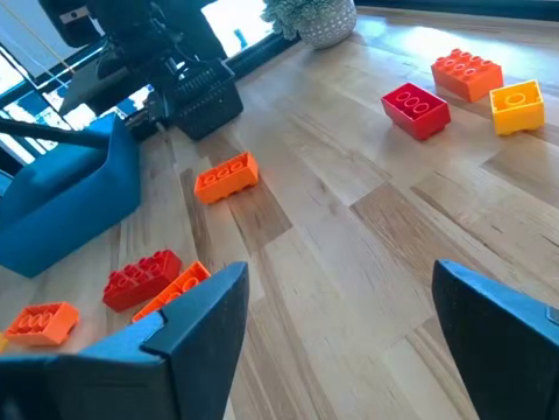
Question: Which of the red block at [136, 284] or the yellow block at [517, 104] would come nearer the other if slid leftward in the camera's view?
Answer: the yellow block

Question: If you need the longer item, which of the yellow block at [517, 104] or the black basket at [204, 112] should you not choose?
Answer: the yellow block

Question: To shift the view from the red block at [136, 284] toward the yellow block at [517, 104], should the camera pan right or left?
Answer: right

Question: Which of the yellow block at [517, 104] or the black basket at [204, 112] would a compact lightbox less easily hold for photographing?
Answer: the black basket

